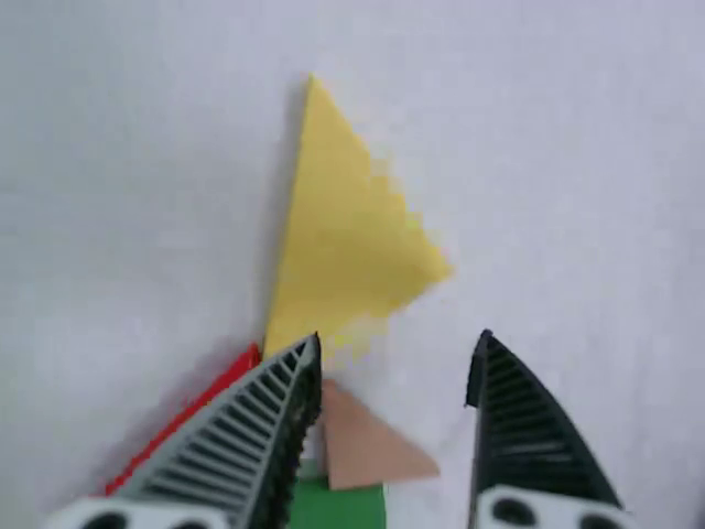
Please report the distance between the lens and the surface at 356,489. 14.2 centimetres.
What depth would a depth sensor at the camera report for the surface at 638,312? 14.8 centimetres.
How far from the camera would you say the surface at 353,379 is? 14.7 centimetres.
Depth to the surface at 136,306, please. 14.3 centimetres.
